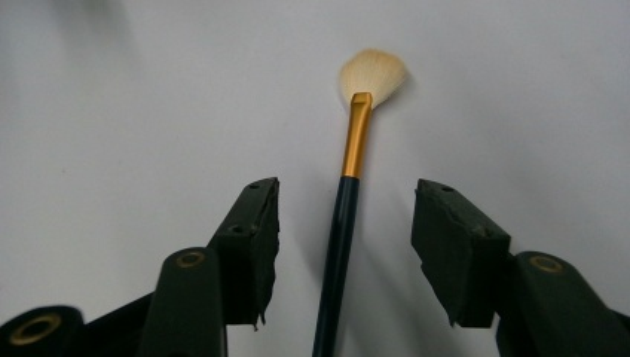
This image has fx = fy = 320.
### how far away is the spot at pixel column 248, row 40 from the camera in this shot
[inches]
6.0 inches.

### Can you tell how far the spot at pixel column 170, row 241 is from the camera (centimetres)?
13.3 centimetres.

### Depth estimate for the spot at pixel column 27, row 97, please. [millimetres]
175 millimetres.

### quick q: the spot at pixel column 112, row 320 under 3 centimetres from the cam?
Nope.

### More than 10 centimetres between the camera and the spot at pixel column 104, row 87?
Yep.

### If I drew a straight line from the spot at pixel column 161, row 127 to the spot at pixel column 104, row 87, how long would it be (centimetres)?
4.6 centimetres.

